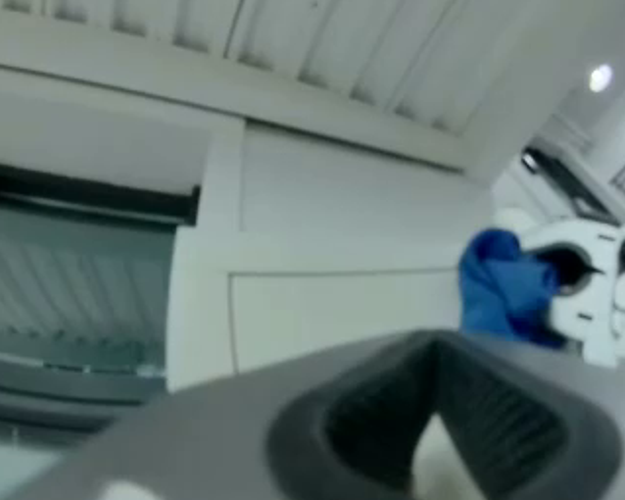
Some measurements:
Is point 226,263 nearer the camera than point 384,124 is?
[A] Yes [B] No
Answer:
A
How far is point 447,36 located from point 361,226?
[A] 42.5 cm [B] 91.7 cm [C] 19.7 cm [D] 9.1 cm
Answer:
B
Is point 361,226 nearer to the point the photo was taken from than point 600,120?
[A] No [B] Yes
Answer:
B
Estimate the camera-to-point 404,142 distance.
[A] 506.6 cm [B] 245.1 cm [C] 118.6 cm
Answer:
C
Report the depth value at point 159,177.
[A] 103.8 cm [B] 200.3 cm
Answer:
A
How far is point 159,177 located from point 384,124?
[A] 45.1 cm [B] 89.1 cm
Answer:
B
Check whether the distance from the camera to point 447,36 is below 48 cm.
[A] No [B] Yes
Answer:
A
